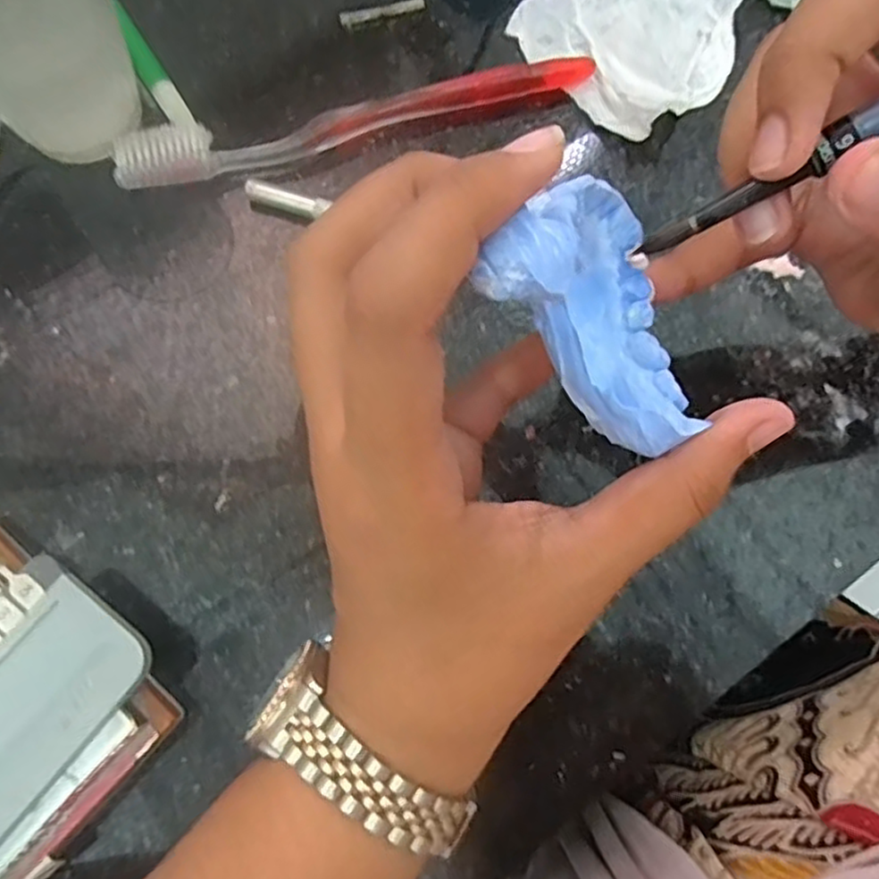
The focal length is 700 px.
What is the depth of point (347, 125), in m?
0.271
